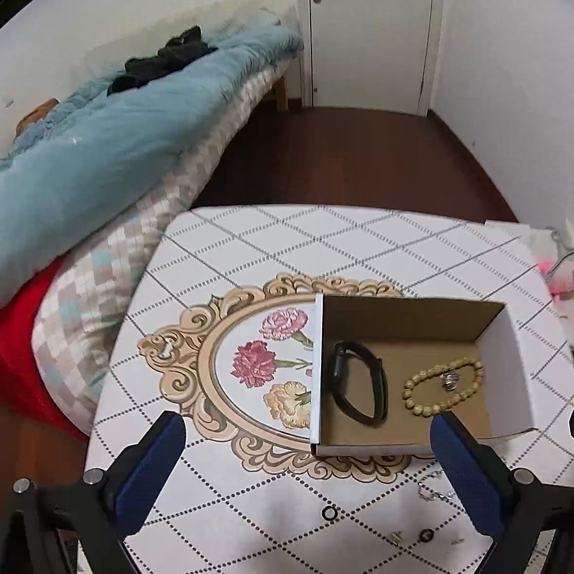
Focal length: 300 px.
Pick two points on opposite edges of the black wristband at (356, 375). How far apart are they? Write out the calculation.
Physical span ≈ 7.0 cm
Opposite edges: (356, 342), (356, 420)
Span in the image = 420 - 342 = 78 px
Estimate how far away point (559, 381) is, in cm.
25.6
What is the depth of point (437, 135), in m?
1.54
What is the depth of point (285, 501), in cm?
21.7
